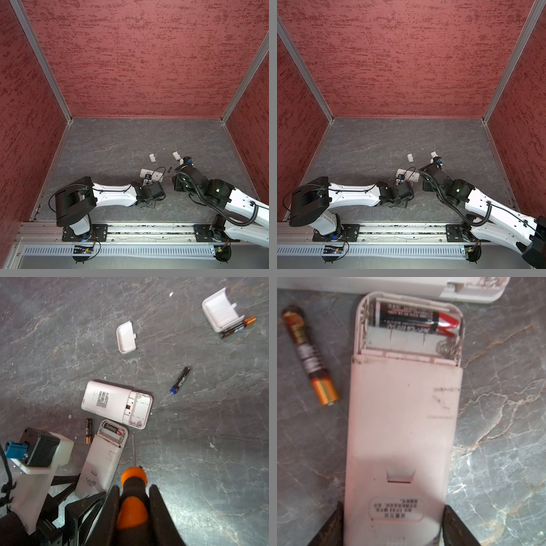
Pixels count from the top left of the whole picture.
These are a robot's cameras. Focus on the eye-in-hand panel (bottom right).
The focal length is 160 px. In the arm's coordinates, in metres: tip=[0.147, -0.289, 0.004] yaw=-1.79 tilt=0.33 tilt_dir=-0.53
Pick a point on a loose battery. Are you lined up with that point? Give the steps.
Loose battery: at (310, 355)
Spot straight below the gripper: (391, 516)
Error right in the image ~ -0.040 m
Error up in the image ~ 0.083 m
Image right, in the arm's axes = (cos(yaw), sin(yaw)) = (cos(-1.79), sin(-1.79)) = (-0.217, -0.976)
Image up, in the arm's axes = (-sin(yaw), cos(yaw)) = (0.976, -0.217)
Move = error right * image right + error up * image up = -0.040 * (-0.217, -0.976) + 0.083 * (0.976, -0.217) = (0.090, 0.021) m
Goal = tip + move = (0.147, -0.289) + (0.090, 0.021) = (0.237, -0.268) m
Length of the move = sqrt(0.090**2 + 0.021**2) = 0.092 m
Lined up (within 0.02 m)? 0.092 >= 0.02, so no
